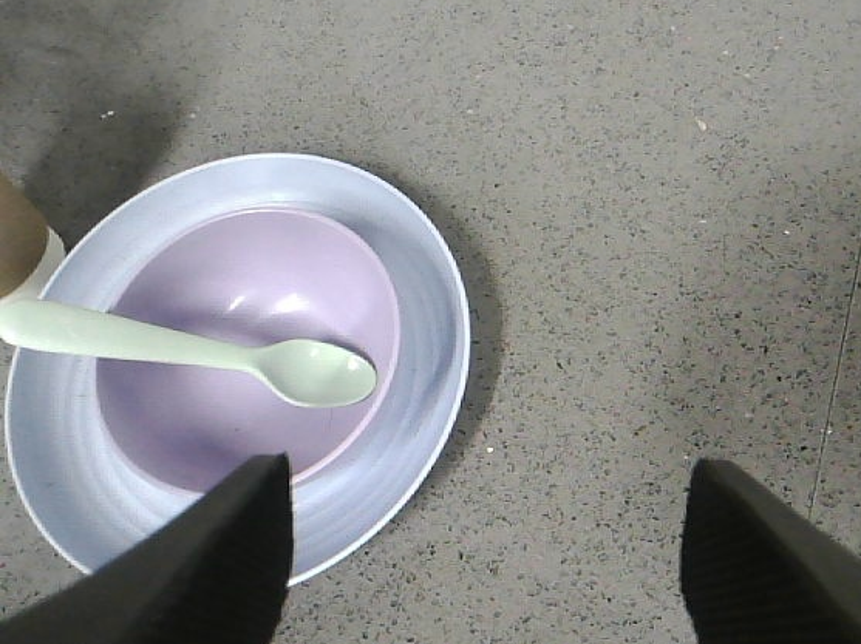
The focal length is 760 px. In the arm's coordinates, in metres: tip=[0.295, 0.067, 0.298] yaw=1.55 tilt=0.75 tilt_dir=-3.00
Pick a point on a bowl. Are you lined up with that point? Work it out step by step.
Bowl: pixel (90, 501)
Spot straight below the gripper: (560, 579)
Gap right in the picture ≈ -0.215 m
Gap up in the picture ≈ 0.032 m
Picture right, in the arm's axes = (cos(yaw), sin(yaw)) = (cos(1.55), sin(1.55)) = (0.021, 1.000)
Picture up, in the arm's axes = (-sin(yaw), cos(yaw)) = (-1.000, 0.021)
Move = gap right × picture right + gap up × picture up = -0.215 × (0.021, 1.000) + 0.032 × (-1.000, 0.021) = (-0.037, -0.214) m
Goal = tip + move = (0.295, 0.067) + (-0.037, -0.214) = (0.258, -0.147) m
Distance to move = √((-0.037)² + (-0.214)²) = 0.217 m
Lined up (within 0.02 m)? 0.217 ≥ 0.02, so no
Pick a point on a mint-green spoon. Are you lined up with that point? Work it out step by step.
Mint-green spoon: pixel (311, 372)
Spot straight below the gripper: (560, 579)
Gap right in the picture ≈ -0.116 m
Gap up in the picture ≈ 0.091 m
Picture right, in the arm's axes = (cos(yaw), sin(yaw)) = (cos(1.55), sin(1.55)) = (0.021, 1.000)
Picture up, in the arm's axes = (-sin(yaw), cos(yaw)) = (-1.000, 0.021)
Move = gap right × picture right + gap up × picture up = -0.116 × (0.021, 1.000) + 0.091 × (-1.000, 0.021) = (-0.093, -0.114) m
Goal = tip + move = (0.295, 0.067) + (-0.093, -0.114) = (0.202, -0.047) m
Distance to move = √((-0.093)² + (-0.114)²) = 0.147 m
Lined up (within 0.02 m)? 0.147 ≥ 0.02, so no
